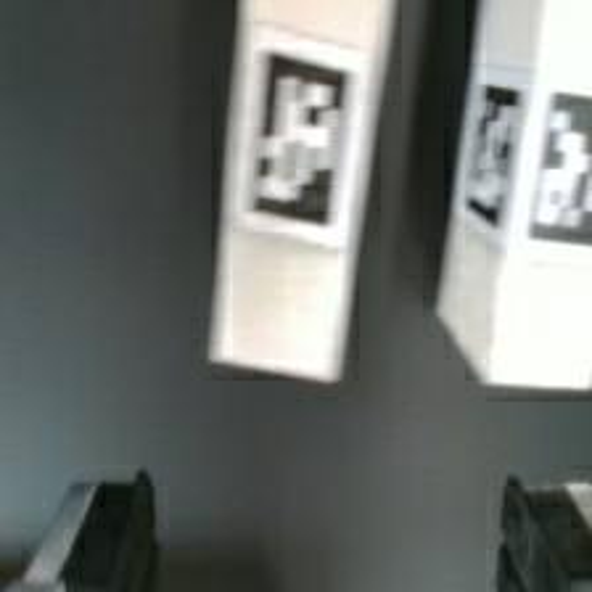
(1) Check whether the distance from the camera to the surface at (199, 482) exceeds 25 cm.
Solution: no
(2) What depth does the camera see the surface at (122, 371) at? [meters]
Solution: Approximately 0.130 m.
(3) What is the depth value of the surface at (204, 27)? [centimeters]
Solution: Somewhere near 11.6 cm.
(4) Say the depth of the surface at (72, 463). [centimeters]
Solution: Maybe 13.3 cm.
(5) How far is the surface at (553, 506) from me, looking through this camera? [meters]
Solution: Its depth is about 0.074 m.
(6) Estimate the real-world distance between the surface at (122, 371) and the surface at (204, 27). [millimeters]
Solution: Estimated: 64 mm.
